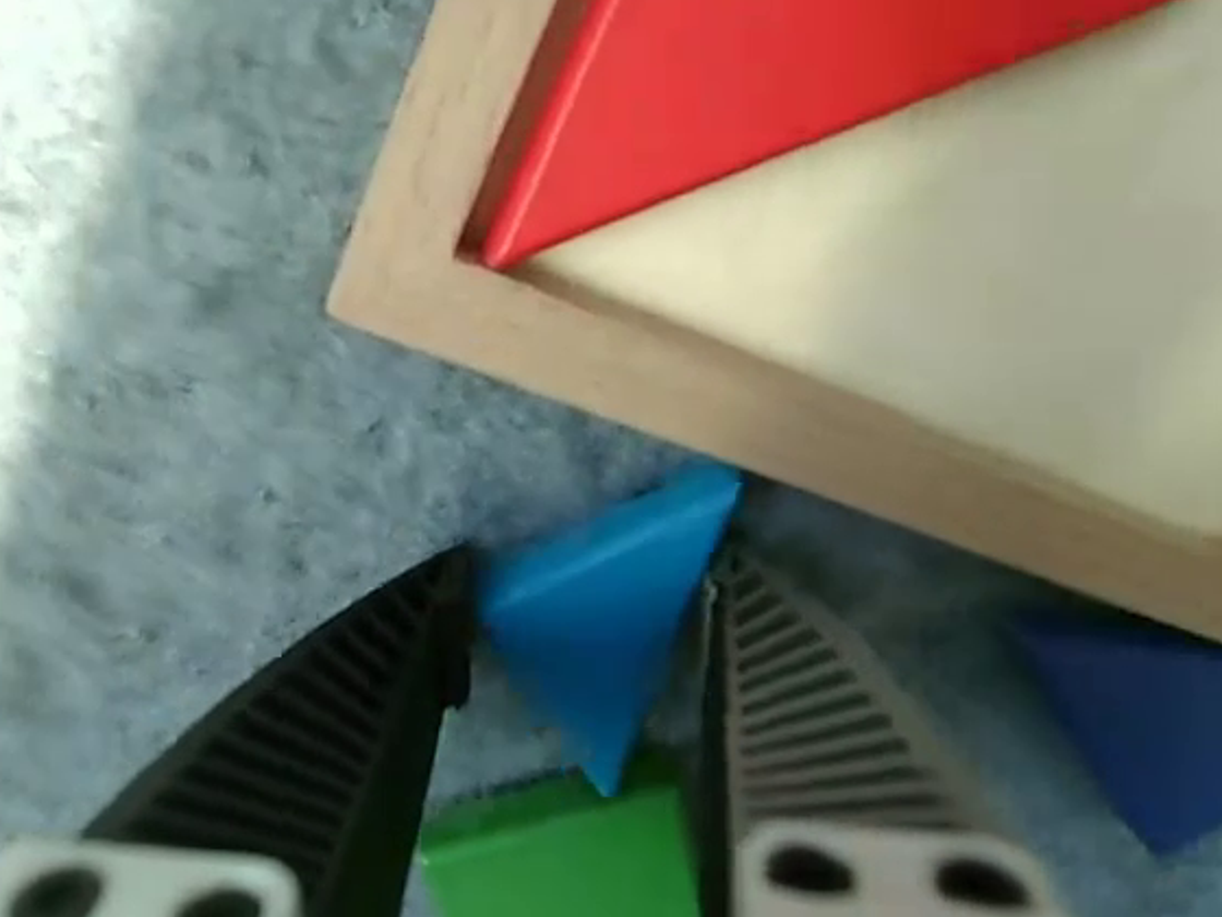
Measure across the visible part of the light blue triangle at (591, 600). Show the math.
Real size ~ 2.3 cm
Edges: (492, 561), (675, 634)
Size in pixels = sqrt((675 - 492)**2 + (634 - 561)**2) = 197 px
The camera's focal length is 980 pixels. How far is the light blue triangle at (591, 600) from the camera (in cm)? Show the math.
Distance = focal length * real size / size in pixels = 980 * 2.3 / 197 = 11.4 cm
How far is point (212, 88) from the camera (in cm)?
9.5
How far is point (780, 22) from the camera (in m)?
0.085
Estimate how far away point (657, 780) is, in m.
0.127
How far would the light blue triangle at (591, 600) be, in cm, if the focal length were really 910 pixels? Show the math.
Distance = focal length * real size / size in pixels = 910 * 2.3 / 197 = 10.6 cm
